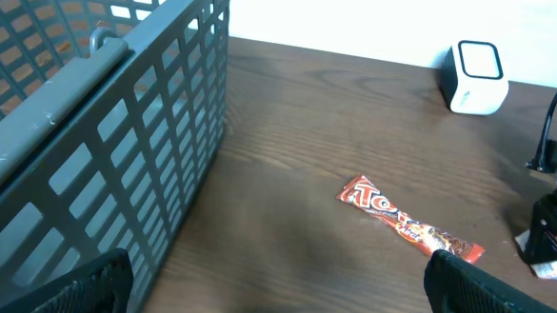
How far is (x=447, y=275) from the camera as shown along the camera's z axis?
0.084 m

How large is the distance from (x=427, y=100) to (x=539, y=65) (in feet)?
0.811

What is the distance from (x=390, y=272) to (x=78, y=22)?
20.09 inches

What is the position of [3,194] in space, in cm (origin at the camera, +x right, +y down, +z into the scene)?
(-9.1, 1.3, 10.1)

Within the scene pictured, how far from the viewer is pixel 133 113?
183mm

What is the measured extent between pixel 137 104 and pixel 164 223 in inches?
6.11

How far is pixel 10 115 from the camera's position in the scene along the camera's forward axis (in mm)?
106

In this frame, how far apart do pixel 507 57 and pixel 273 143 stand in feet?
1.651

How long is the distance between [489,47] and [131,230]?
2.085ft

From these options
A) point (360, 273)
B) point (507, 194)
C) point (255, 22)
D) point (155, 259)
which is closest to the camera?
point (155, 259)

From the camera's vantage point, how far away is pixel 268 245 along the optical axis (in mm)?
375

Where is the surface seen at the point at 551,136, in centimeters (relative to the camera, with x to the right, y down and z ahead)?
(46.9, -3.4, 52.9)

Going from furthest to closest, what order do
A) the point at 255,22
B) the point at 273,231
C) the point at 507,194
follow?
the point at 255,22 > the point at 507,194 > the point at 273,231

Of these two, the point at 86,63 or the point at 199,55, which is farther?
the point at 199,55

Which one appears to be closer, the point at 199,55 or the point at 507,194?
the point at 199,55

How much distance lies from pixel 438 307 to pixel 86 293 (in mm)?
96

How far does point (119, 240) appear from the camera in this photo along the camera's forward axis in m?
0.213

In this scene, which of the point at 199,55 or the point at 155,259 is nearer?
the point at 199,55

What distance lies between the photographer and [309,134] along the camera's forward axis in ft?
1.643

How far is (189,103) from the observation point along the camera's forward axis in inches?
10.66

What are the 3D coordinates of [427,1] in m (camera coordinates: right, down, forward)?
(0.273, -0.284, 0.564)

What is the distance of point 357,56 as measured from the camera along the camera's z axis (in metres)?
0.661

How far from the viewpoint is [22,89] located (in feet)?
1.241
